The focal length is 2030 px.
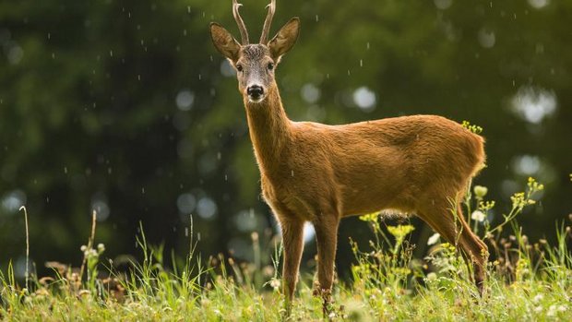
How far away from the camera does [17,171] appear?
3083cm

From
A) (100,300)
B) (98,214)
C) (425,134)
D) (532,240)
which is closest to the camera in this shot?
(100,300)

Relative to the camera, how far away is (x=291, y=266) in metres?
11.8

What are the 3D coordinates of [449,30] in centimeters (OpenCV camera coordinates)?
(238, -189, 2939)

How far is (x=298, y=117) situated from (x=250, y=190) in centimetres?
161

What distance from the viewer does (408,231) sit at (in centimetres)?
1162

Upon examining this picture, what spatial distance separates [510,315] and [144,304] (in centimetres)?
203

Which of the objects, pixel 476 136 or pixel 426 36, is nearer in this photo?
pixel 476 136

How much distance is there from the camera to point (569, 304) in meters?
9.42

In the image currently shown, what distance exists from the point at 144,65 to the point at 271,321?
903 inches

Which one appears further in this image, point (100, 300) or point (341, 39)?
point (341, 39)

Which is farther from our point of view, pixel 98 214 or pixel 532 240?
pixel 98 214

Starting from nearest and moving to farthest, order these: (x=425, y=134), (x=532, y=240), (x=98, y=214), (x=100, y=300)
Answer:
1. (x=100, y=300)
2. (x=425, y=134)
3. (x=532, y=240)
4. (x=98, y=214)

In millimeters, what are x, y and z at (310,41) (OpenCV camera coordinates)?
(361, -1756, 29891)

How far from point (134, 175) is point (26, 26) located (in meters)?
2.96

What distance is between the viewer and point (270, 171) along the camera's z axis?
11.7 metres

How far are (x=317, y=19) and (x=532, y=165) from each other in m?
4.15

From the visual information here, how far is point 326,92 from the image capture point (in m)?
29.3

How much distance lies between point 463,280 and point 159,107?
70.3 ft

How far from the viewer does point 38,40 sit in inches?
1248

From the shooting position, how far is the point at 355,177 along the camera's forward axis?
12.1 m

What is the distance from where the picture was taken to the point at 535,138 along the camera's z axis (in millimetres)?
28656

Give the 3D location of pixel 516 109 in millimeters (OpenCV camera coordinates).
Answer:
(3298, -740, 29031)
